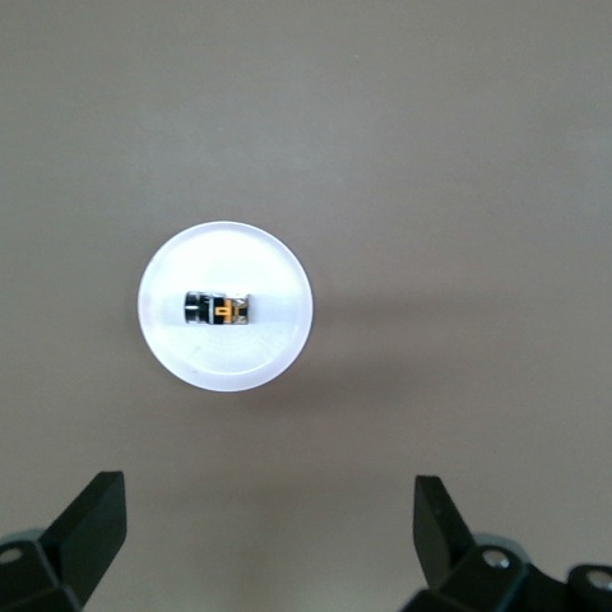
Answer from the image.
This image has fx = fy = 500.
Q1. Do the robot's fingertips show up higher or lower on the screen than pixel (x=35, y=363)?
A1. Lower.

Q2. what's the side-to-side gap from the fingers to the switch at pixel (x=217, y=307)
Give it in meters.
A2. Left: 0.078 meters.

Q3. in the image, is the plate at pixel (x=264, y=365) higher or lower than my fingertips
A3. Higher.

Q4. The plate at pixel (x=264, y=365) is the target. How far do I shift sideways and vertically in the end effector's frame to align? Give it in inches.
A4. Left: 1.3 inches, down: 1.9 inches.

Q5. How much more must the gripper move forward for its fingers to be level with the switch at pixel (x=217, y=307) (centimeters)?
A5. Roughly 35.0 centimeters.

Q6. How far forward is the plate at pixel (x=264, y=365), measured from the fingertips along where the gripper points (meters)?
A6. Roughly 0.384 meters.

